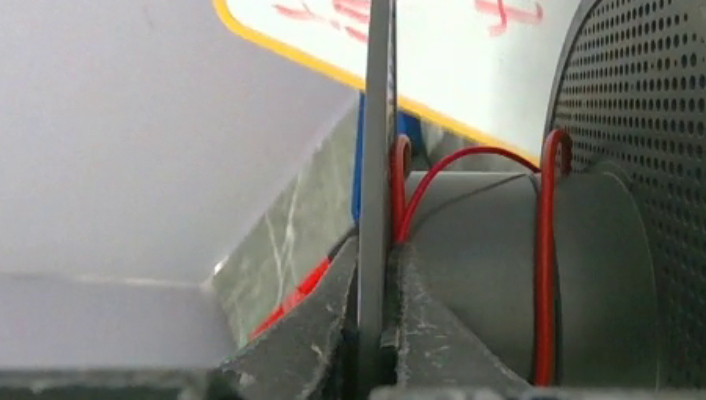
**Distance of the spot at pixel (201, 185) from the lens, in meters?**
0.683 meters

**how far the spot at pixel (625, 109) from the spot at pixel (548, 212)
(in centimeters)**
3.5 centimeters

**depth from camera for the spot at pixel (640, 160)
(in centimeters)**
15.7 centimeters

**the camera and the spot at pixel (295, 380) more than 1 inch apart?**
Yes

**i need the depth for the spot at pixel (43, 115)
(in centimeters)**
54.6 centimeters

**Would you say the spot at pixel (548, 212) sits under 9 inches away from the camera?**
Yes

